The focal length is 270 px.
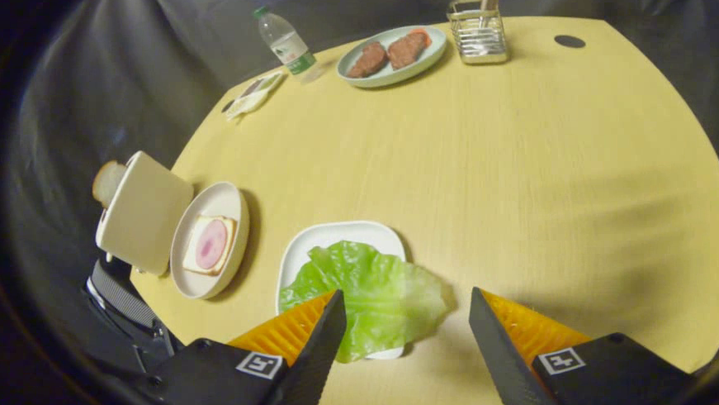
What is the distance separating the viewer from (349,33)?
61.6 cm

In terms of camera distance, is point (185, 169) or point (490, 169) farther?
point (185, 169)

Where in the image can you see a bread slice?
(107, 181)

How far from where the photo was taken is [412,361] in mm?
192

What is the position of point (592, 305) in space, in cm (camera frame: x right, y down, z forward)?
(17.8, 10.0, 14.1)

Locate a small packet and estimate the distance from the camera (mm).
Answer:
(253, 94), 620 mm

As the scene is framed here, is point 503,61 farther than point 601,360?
Yes

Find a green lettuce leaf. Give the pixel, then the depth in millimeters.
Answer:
(373, 293), 211 millimeters

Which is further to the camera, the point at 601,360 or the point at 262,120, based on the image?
the point at 262,120

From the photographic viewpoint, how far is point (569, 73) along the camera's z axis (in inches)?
9.93

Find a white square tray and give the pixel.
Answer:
(340, 235)

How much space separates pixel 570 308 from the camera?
0.494 feet

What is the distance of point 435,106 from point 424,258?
0.228 meters

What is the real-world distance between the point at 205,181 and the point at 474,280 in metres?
0.557

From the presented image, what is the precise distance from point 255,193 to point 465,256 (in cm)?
32.6

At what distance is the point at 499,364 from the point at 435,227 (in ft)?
0.571

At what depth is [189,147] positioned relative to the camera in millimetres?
734

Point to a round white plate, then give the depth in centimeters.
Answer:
(204, 280), 35.9 centimeters

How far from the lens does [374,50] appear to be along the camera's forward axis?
45.0cm

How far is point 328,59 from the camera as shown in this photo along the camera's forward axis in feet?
1.897

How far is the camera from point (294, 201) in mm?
355

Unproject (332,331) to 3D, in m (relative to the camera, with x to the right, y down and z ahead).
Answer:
(-0.017, 0.073, 0.121)

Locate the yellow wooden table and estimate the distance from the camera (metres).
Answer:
[538,197], 0.209 metres
